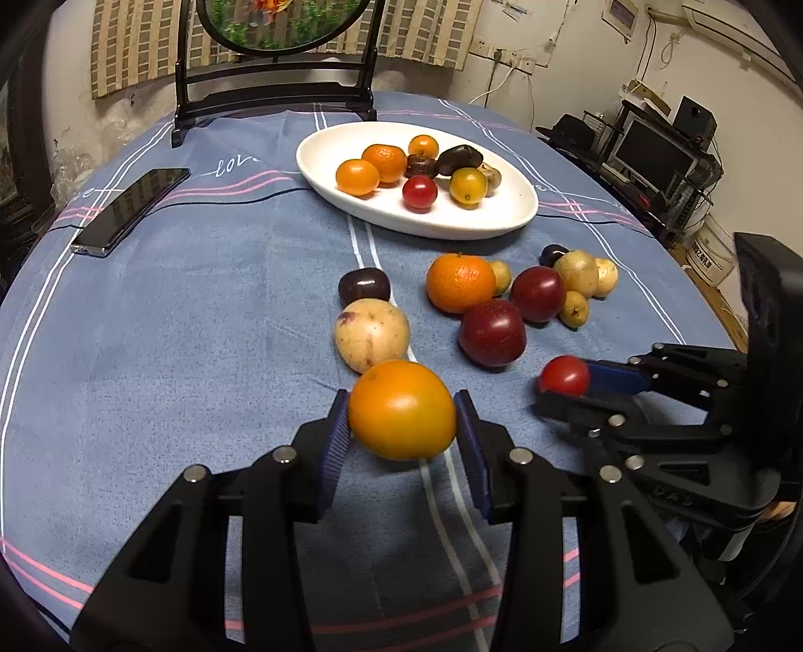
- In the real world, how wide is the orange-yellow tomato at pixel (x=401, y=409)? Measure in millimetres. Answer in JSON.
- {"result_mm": 38}
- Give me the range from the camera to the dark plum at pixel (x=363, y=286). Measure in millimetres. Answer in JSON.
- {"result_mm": 178}
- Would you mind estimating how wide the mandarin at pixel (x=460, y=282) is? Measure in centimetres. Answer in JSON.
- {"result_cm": 4.4}
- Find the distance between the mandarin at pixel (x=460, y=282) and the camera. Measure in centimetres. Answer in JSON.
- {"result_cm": 17.9}
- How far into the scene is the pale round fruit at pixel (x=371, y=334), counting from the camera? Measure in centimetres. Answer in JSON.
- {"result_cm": 14.9}
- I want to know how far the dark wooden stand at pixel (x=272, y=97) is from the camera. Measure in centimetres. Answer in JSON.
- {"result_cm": 40.6}
